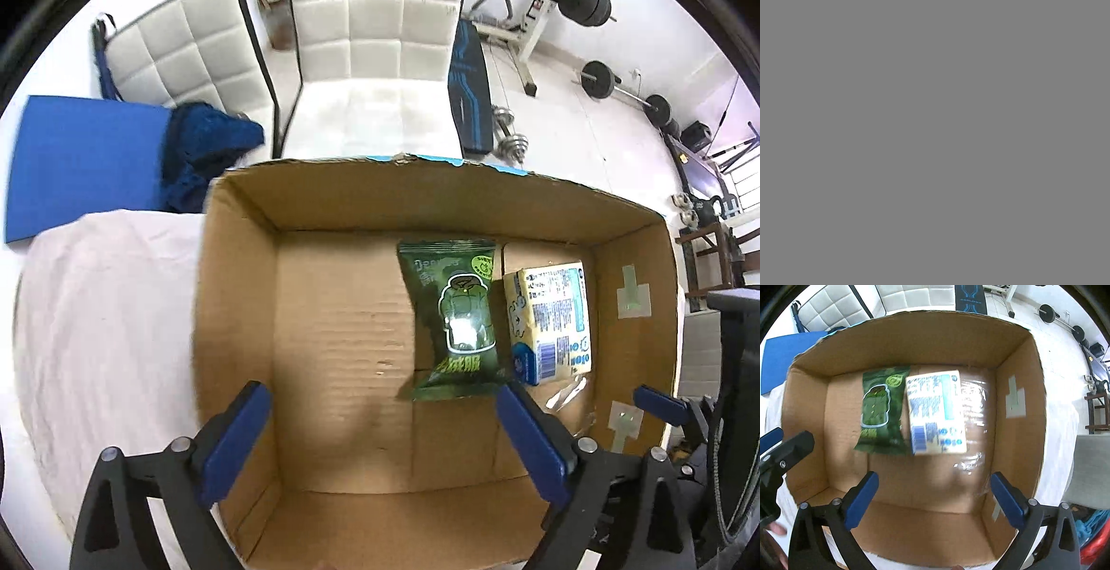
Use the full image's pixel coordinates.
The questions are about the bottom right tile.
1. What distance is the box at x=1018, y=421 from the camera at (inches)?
About 5.0 in
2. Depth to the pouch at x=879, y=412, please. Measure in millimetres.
About 165 mm
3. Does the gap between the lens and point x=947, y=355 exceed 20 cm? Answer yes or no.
No
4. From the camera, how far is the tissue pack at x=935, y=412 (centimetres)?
About 16.3 cm
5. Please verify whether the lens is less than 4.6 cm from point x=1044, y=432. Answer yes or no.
No
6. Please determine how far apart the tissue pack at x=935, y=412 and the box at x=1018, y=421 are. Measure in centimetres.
About 9.8 cm
